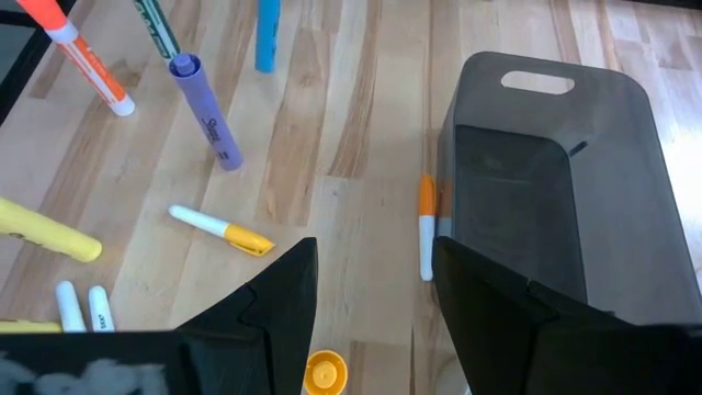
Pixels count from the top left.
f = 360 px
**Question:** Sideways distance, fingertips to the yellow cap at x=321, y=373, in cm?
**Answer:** left 2.9

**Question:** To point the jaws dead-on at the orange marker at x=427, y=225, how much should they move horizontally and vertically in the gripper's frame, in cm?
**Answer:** right 5.1; down 6.6

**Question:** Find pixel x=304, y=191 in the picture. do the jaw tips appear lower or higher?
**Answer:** lower

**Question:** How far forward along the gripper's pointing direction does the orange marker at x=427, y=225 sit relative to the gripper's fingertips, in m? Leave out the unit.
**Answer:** 0.164

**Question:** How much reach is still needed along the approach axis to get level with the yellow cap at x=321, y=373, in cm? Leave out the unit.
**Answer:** 8.9

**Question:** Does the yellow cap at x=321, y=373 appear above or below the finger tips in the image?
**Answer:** below

